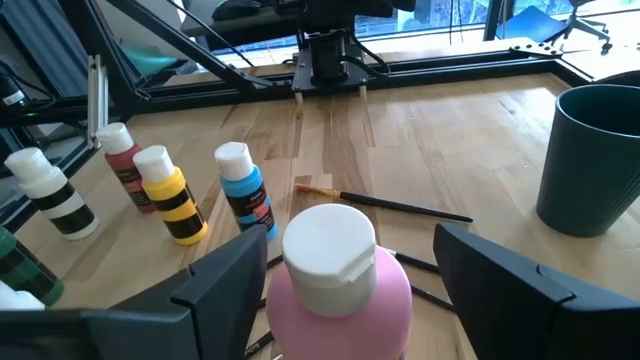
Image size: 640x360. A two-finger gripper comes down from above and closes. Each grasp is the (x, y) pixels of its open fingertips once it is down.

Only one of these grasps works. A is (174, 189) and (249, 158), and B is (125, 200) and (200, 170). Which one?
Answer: B

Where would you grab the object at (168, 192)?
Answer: [[132, 197], [193, 170]]

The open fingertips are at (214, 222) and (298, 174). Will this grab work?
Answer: No

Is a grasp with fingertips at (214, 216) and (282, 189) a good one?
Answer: No

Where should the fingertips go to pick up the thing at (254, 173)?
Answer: [[209, 192], [273, 171]]

